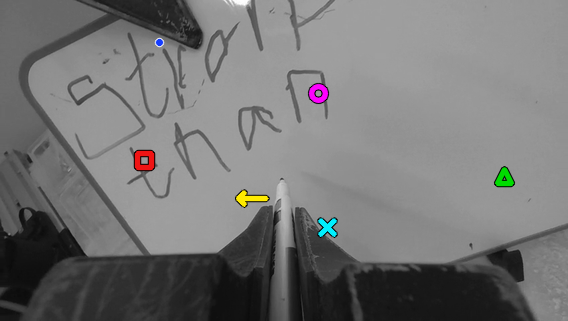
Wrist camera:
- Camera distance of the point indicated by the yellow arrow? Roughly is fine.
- ~0.23 meters
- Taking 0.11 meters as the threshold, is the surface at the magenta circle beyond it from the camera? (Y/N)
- Y
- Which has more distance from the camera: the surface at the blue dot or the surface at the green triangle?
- the surface at the green triangle
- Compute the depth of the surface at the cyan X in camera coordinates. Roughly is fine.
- ~0.24 meters
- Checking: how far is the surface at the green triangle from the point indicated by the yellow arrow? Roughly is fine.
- ~0.21 meters
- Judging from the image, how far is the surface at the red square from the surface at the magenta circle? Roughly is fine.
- ~0.14 meters
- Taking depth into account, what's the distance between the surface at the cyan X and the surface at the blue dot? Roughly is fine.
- ~0.18 meters
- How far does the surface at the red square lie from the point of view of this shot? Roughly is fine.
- ~0.22 meters
